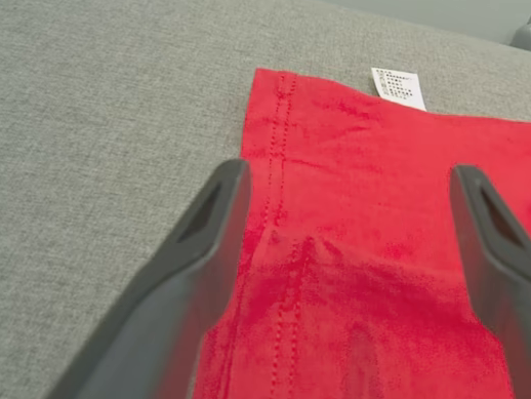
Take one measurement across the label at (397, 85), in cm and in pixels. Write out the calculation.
Physical span ≈ 2.5 cm
Edge pixels: (373, 79), (421, 92)
Span in pixels = sqrt((421 - 373)^2 + (92 - 79)^2) = 50 px
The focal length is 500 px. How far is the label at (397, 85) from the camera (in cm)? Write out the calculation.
Distance = focal length * physical span / span in pixels = 500 * 2.5 / 50 = 25.0 cm
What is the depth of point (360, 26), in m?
0.287
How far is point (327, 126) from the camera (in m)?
0.208
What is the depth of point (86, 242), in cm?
15.7
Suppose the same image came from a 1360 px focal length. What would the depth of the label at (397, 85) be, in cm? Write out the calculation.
Distance = focal length * physical span / span in pixels = 1360 * 2.5 / 50 = 68.0 cm
